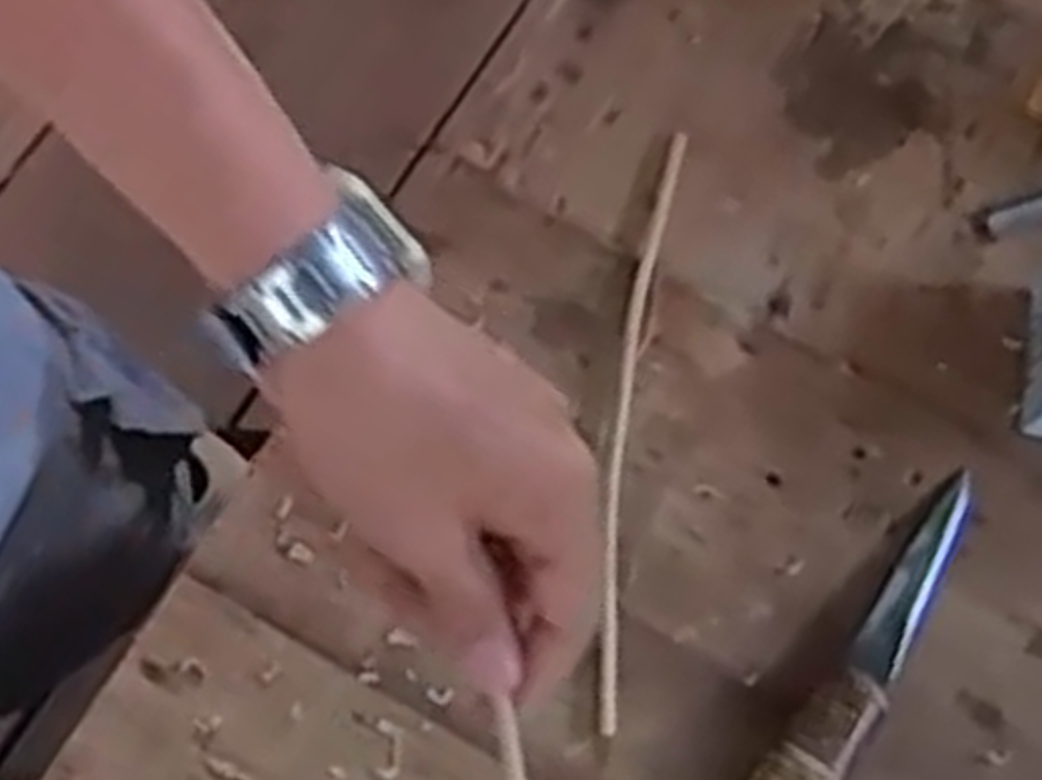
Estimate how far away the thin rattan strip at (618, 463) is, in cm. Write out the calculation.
Endpoints: (671, 136), (599, 729)
Real size ≈ 22.4 cm
Apparent size = √((671 - 599)² + (729 - 136)²) = 597 px
Focal length ≈ 1590 px
Depth = focal length · real size / apparent size = 1590 · 22.4 / 597 = 59.7 cm
